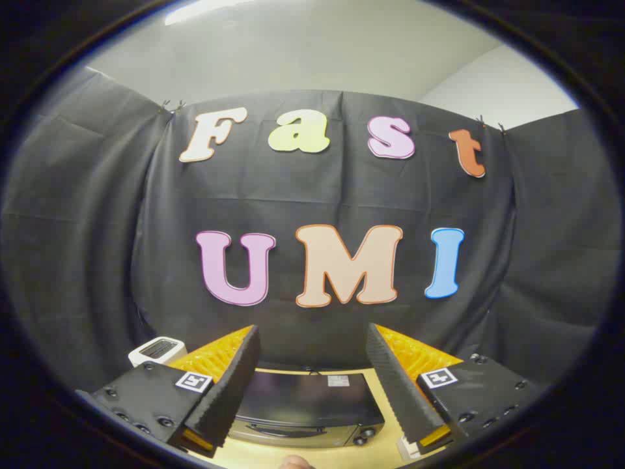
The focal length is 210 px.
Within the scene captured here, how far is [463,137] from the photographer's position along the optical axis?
0.729 m

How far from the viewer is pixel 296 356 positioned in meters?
0.681

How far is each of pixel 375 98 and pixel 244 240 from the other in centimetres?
87.6

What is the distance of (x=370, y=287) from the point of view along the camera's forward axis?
68.9 centimetres

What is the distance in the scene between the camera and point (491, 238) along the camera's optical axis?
708 millimetres

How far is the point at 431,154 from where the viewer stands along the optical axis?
0.718 meters

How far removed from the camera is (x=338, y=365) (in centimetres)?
68.6

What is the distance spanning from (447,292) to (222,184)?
3.242ft

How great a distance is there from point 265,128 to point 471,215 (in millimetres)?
924

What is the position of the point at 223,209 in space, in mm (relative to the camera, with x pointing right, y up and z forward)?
(-309, 102, 696)

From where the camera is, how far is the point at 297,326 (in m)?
0.683

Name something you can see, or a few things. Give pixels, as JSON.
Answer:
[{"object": "black toaster oven", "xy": [304, 404]}, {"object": "light wooden table", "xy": [380, 449]}]

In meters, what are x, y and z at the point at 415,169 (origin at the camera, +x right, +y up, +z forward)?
(0.387, 0.290, 0.712)

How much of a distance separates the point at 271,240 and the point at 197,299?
1.272 feet

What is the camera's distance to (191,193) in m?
0.699
